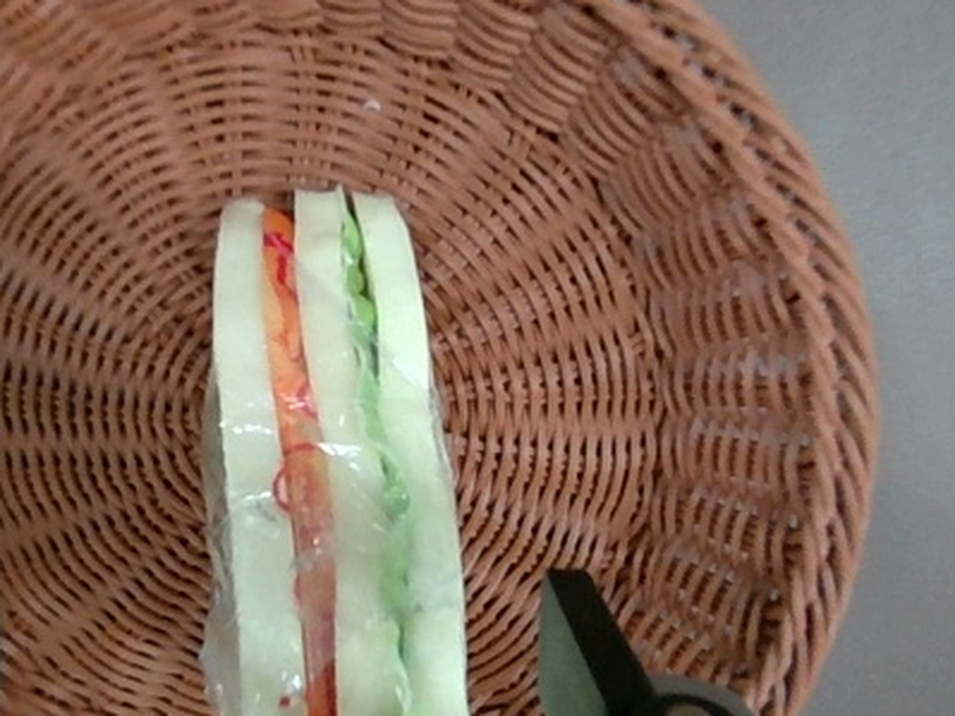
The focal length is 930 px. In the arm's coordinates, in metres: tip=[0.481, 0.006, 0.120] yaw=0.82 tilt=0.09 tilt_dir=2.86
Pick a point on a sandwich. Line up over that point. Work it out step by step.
Sandwich: pixel (333, 539)
Going straight down, the gripper lands at: (288, 534)
Error right in the image ~ 0.008 m
Error up in the image ~ -0.002 m
Image right, in the arm's axes = (cos(yaw), sin(yaw)) = (cos(0.82), sin(0.82)) = (0.682, 0.731)
Image up, in the arm's axes = (-sin(yaw), cos(yaw)) = (-0.731, 0.682)
Move = error right * image right + error up * image up = 0.008 * (0.682, 0.731) + (-0.002) * (-0.731, 0.682) = (0.007, 0.004) m
Target = tip + move = (0.481, 0.006) + (0.007, 0.004) = (0.488, 0.010) m
Distance to move = sqrt(0.007**2 + 0.004**2) = 0.008 m
Lined up already (within 0.02 m)? 0.008 < 0.02, so yes
